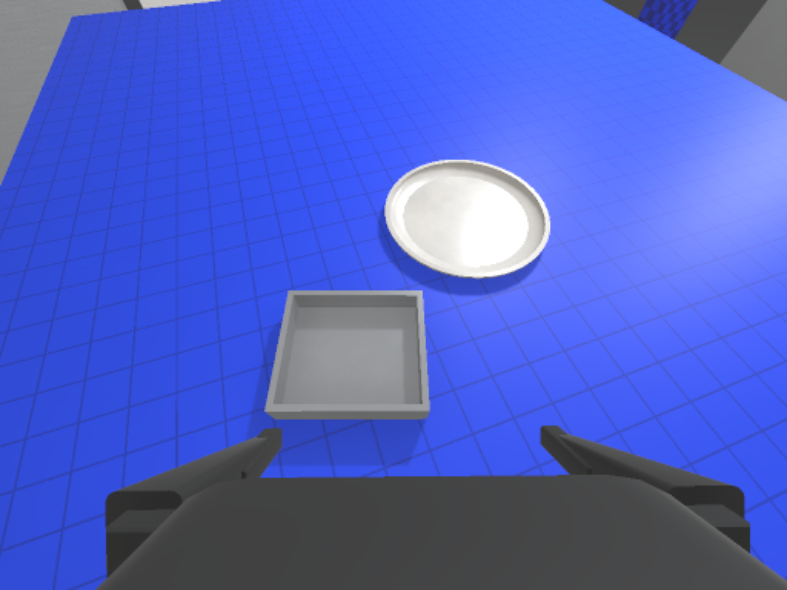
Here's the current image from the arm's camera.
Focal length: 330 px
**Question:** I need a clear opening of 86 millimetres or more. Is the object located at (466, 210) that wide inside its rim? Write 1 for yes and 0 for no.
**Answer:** 1

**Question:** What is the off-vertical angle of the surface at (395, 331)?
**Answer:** 90 degrees

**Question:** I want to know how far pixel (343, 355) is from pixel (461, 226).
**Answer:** 181 millimetres

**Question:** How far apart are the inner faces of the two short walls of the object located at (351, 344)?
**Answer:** 102 millimetres

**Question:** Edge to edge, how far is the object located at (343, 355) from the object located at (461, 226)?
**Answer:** 35 millimetres

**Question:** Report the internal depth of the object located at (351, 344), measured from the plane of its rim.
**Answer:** 20 millimetres

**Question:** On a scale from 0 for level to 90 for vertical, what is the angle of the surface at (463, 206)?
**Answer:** 0 degrees

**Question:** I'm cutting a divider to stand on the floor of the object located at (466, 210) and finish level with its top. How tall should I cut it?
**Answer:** 9 millimetres

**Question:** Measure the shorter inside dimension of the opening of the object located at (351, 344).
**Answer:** 87 millimetres

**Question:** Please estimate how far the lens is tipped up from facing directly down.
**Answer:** 32 degrees

